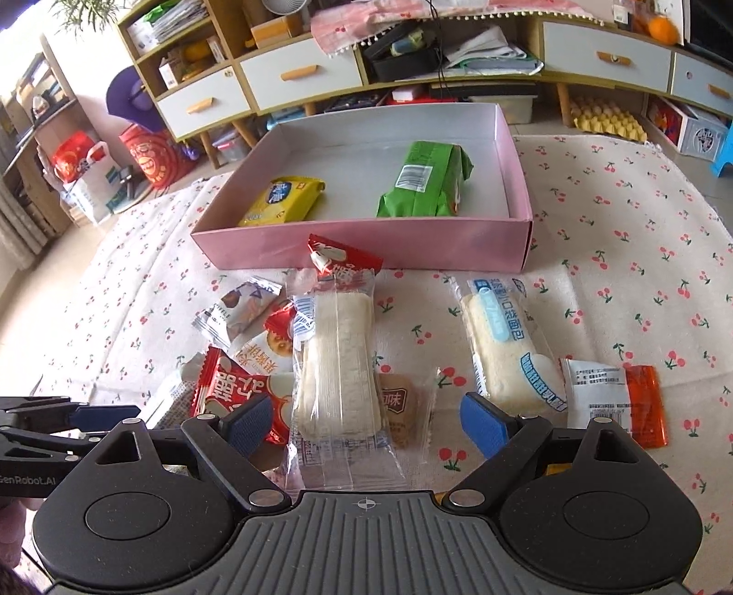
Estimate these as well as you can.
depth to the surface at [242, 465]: 6.7 centimetres
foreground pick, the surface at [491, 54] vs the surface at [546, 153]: the surface at [546, 153]
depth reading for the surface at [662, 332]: 16.1 centimetres
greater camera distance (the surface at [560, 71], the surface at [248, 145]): the surface at [248, 145]
